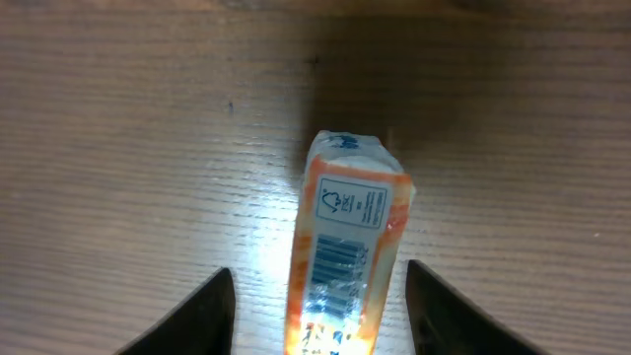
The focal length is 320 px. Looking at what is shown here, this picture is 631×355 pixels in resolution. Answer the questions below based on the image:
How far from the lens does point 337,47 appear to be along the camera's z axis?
118 millimetres

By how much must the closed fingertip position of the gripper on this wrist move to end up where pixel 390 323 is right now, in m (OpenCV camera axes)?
(0.037, 0.034, 0.053)

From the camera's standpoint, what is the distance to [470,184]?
127 mm

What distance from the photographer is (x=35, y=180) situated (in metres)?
0.15

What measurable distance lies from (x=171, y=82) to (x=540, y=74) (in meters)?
0.14

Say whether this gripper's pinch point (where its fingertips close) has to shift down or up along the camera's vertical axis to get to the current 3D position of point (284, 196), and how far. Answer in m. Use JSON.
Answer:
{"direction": "up", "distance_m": 0.026}

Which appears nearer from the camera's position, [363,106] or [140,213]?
[363,106]

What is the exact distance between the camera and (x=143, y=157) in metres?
0.14

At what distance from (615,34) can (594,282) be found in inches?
3.80

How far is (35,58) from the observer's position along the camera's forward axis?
131 millimetres

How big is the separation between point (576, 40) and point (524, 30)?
0.059 feet

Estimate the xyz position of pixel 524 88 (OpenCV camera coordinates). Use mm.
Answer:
(77, -32, 115)

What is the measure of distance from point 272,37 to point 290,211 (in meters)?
0.07

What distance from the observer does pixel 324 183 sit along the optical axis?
0.08m

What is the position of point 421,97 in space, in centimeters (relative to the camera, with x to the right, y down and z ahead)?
(4.1, -3.0, 12.0)

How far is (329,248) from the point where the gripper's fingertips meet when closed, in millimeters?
22

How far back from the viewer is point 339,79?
0.12 metres

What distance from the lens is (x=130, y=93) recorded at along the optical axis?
0.430 feet

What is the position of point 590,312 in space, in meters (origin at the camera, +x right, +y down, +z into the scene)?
(0.118, 0.058, 0.135)

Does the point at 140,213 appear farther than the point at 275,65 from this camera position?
Yes

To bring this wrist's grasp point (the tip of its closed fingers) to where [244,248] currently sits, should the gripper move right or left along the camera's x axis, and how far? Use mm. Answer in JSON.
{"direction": "left", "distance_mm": 31}

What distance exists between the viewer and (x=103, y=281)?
15.8 centimetres

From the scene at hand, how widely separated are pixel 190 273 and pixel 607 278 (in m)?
0.18

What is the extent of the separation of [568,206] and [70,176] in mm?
212

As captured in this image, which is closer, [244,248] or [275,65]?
[275,65]
